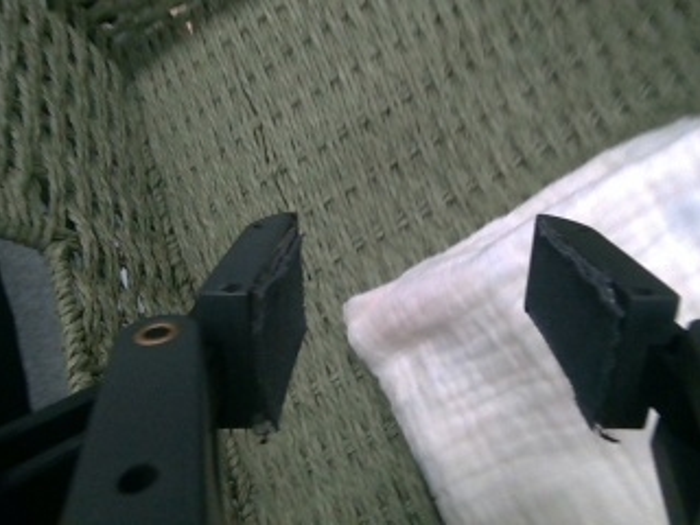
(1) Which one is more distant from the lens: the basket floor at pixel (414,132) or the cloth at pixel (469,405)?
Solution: the basket floor
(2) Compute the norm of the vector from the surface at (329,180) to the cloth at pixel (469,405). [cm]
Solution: 11.0cm
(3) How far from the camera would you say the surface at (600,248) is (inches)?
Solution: 3.2in
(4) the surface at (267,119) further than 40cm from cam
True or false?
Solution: false
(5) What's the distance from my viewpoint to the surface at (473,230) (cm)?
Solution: 17.9cm
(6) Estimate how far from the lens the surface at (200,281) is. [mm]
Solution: 219mm
